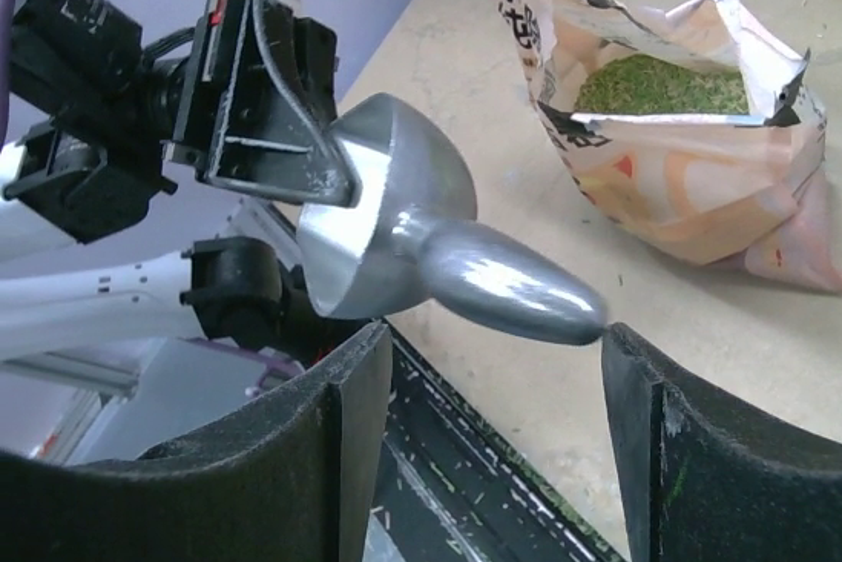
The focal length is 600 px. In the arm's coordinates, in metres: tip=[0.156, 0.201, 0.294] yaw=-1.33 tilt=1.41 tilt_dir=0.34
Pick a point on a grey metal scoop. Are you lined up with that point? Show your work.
Grey metal scoop: pixel (407, 246)
Spot straight below the gripper: (504, 339)
Gap right in the picture ≈ -0.032 m
Gap up in the picture ≈ 0.035 m
Picture right, in the arm's axes = (cos(yaw), sin(yaw)) = (cos(-1.33), sin(-1.33)) = (0.238, -0.971)
Picture up, in the arm's axes = (-sin(yaw), cos(yaw)) = (0.971, 0.238)
Move = gap right × picture right + gap up × picture up = -0.032 × (0.238, -0.971) + 0.035 × (0.971, 0.238) = (0.026, 0.039) m
Goal = tip + move = (0.156, 0.201) + (0.026, 0.039) = (0.182, 0.240) m
Length of the move = √(0.026² + 0.039²) = 0.047 m
Lined up (within 0.02 m)? 0.047 ≥ 0.02, so no
